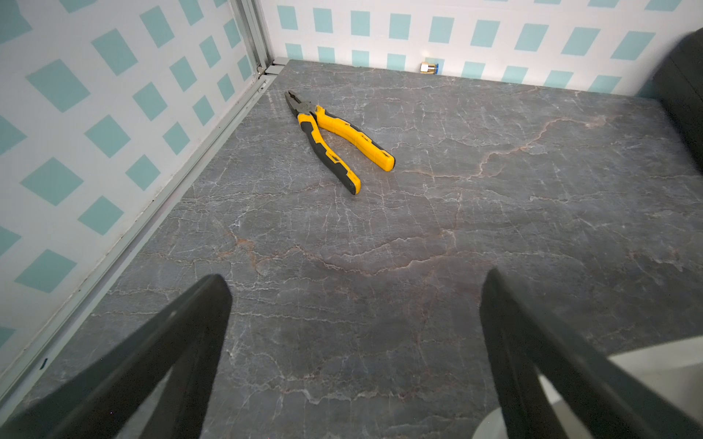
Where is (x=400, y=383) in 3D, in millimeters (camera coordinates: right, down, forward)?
(33, 110, 168)

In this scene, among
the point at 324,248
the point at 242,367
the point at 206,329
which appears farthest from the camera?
the point at 324,248

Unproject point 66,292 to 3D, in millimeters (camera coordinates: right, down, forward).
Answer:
(-287, 75, 246)

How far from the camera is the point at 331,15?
0.434 m

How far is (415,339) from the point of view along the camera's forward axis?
18.5 centimetres

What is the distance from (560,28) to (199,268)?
576mm

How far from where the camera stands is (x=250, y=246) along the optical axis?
0.790 feet

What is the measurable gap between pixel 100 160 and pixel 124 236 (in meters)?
0.083

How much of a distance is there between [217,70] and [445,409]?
0.500 meters

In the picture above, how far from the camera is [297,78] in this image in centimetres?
45.8

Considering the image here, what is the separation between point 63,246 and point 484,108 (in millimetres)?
543

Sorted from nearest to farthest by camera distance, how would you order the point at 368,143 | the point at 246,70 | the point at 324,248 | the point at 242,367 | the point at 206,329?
the point at 206,329
the point at 242,367
the point at 324,248
the point at 368,143
the point at 246,70

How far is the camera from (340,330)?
19.2 cm

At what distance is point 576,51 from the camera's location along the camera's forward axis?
38.5 centimetres

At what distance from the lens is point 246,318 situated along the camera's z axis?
0.657ft

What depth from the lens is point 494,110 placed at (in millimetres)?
377

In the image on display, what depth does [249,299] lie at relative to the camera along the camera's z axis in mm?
208

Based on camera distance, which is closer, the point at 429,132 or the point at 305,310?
the point at 305,310

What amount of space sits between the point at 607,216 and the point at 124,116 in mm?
532

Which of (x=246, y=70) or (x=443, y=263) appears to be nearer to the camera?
(x=443, y=263)

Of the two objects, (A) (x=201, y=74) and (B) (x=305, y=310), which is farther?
(A) (x=201, y=74)

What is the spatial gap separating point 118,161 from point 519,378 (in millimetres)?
399

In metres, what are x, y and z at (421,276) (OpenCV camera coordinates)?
(0.061, 0.052, 0.215)
